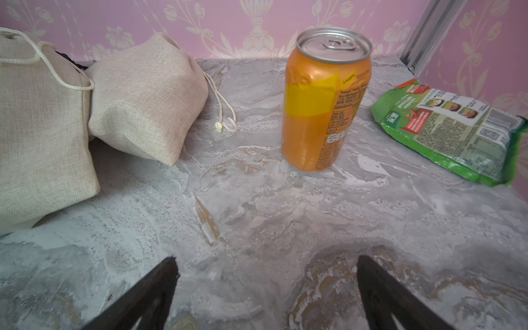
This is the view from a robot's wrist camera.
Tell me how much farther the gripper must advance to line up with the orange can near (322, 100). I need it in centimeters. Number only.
8

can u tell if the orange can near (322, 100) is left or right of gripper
right

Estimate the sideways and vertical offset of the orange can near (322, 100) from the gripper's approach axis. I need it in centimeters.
right 4, then up 7

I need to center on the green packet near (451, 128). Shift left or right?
right

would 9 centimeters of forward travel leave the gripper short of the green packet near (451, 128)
yes

